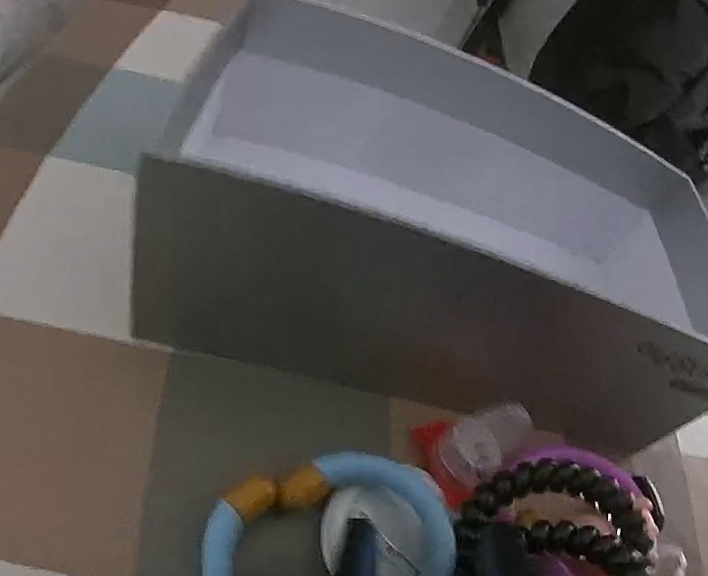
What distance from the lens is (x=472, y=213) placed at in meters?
0.217

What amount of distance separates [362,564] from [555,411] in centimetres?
8.8

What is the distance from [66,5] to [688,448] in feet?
3.590

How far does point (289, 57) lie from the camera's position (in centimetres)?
17.3

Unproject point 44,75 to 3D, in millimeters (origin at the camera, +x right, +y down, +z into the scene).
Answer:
(-125, -92, 188)

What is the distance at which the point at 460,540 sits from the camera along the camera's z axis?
0.118m

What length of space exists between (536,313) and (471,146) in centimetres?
9.4

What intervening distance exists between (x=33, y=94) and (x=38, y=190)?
57mm

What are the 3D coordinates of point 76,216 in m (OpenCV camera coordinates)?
(-0.085, -0.025, 0.155)

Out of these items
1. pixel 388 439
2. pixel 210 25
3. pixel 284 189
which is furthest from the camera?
pixel 210 25

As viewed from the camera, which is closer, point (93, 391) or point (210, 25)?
point (93, 391)

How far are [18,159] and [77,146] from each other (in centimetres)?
2.2

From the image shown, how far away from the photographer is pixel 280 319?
13.0 cm

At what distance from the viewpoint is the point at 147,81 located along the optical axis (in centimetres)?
20.4

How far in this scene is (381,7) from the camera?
4.400 ft

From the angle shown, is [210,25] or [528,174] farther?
[210,25]

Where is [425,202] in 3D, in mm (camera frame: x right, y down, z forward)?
(26, -33, 210)

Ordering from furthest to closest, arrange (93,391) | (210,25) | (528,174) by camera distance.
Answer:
(210,25) → (528,174) → (93,391)

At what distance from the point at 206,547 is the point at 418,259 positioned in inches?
2.97

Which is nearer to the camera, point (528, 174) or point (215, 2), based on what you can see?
point (528, 174)

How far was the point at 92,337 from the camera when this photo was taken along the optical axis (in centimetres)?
13.4

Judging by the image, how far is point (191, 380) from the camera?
13.7 centimetres

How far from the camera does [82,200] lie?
159 mm
